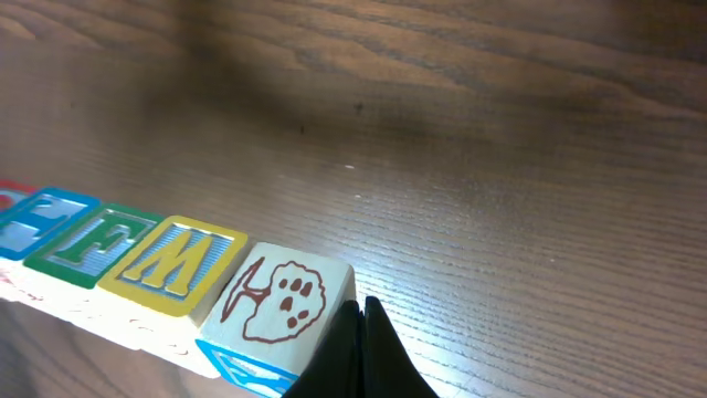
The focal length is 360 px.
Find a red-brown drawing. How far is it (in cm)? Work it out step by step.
Position in the image: (291, 302)
Edge pixels: (259, 341), (294, 261)
Apparent span = √((294 - 259)² + (341 - 261)²) = 87 px
Actual span ≈ 2.3 cm
Depth = focal length · actual span / apparent span = 360 · 2.3 / 87 = 9.5 cm
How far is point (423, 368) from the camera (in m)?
0.197
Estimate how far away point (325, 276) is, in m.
0.095
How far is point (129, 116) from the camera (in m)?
0.259
